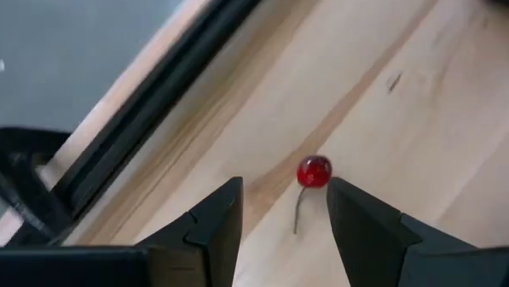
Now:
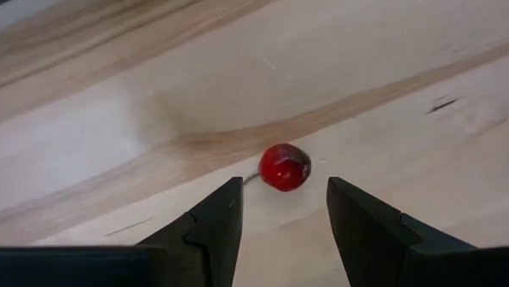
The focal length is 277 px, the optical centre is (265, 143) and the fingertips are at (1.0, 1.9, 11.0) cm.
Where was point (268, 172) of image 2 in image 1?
[302, 178]
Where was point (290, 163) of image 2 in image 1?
[313, 164]
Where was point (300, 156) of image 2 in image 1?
[319, 158]
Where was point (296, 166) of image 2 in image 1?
[319, 165]
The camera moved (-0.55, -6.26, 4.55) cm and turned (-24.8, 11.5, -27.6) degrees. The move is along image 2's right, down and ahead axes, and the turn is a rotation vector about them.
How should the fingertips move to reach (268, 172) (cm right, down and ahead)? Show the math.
In image 1: (302, 178)
Lens distortion: small
Without the rotation = (302, 178) rotated by (24.8, -11.5, 27.6) degrees = (256, 60)
Disparity in y = 60 - 172 = -112 px
Pixels from centre = 60 - 143 = -83 px
Depth = (focal length * move down - pixels from centre * move ahead) / disparity = (277 * (-6.26) - (-83) * 4.55) / (-112) = (-1734.02 - (-377.65)) / (-112) = -1356.37 / (-112) = 12.1 cm
Right of the camera = (x - centre x) * depth / focal length = (268 - 265) * 12.1 / 277 = 0.1 cm
Down from the camera = (y - centre y) * depth / focal length = (172 - 143) * 12.1 / 277 = 1.3 cm
Offset = (right, down, depth) - fingertips = (0.1, 1.3, 12.1) - (1.0, 1.9, 11.0) = (-0.9, -0.6, 1.1) cm
Is that point where the fingertips would close? maybe
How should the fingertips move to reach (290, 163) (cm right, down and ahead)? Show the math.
In image 1: (313, 164)
Lens distortion: small
Without the rotation = (313, 164) rotated by (24.8, -11.5, 27.6) degrees = (273, 52)
Disparity in y = 52 - 163 = -111 px
Pixels from centre = 52 - 143 = -91 px
Depth = (focal length * move down - pixels from centre * move ahead) / disparity = (277 * (-6.26) - (-91) * 4.55) / (-111) = (-1734.02 - (-414.05)) / (-111) = -1319.97 / (-111) = 11.9 cm
Right of the camera = (x - centre x) * depth / focal length = (290 - 265) * 11.9 / 277 = 1.1 cm
Down from the camera = (y - centre y) * depth / focal length = (163 - 143) * 11.9 / 277 = 0.9 cm
Offset = (right, down, depth) - fingertips = (1.1, 0.9, 11.9) - (1.0, 1.9, 11.0) = (0.1, -1.0, 0.9) cm
Is that point where the fingertips would close? maybe
